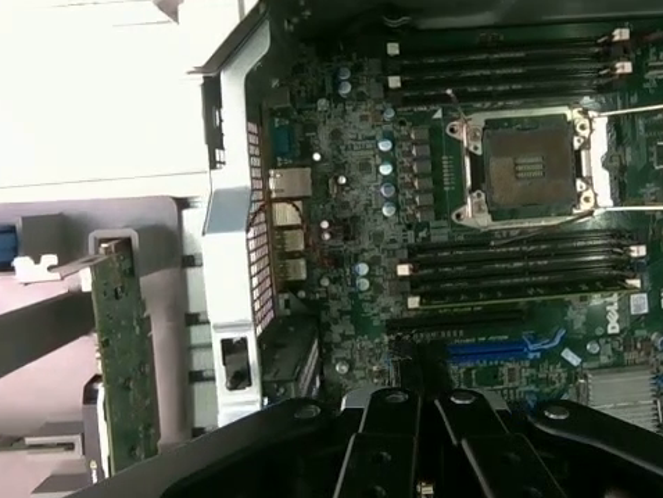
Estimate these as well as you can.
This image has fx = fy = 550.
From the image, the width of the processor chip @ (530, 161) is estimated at 5.7 cm.
